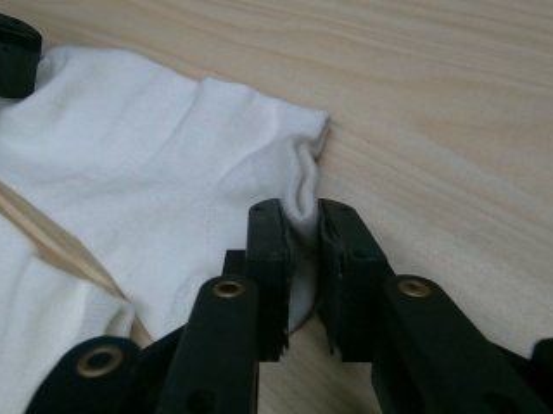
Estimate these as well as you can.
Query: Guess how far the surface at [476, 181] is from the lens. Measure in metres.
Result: 0.118m
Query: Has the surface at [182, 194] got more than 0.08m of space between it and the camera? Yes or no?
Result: yes
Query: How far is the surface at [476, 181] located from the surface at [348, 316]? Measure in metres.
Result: 0.071m
